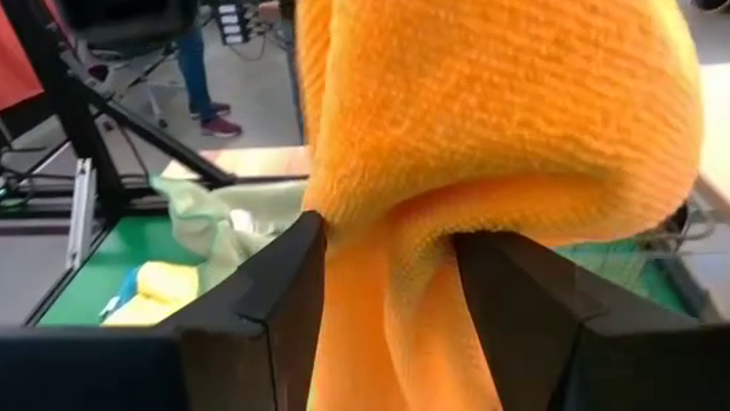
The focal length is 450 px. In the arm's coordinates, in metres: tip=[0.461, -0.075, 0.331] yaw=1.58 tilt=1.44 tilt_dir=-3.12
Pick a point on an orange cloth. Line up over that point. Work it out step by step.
Orange cloth: pixel (498, 61)
Spot straight below the gripper: (388, 238)
Gap right in the image ≈ 0.022 m
Gap up in the image ≈ -0.005 m, ignoring height (the point only appears above the landing spot because of the viewpoint)
Image right, in the arm's axes = (cos(yaw), sin(yaw)) = (cos(1.58), sin(1.58)) = (-0.009, 1.000)
Image up, in the arm's axes = (-sin(yaw), cos(yaw)) = (-1.000, -0.009)
Move = gap right · image right + gap up · image up = 0.022 · (-0.009, 1.000) + (-0.005) · (-1.000, -0.009) = (0.005, 0.022) m
New position = tip + move = (0.461, -0.075) + (0.005, 0.022) = (0.466, -0.053) m
Length of the move = √(0.005² + 0.022²) = 0.023 m
Lined up before moving (within 0.02 m)? 0.023 ≥ 0.02, so no
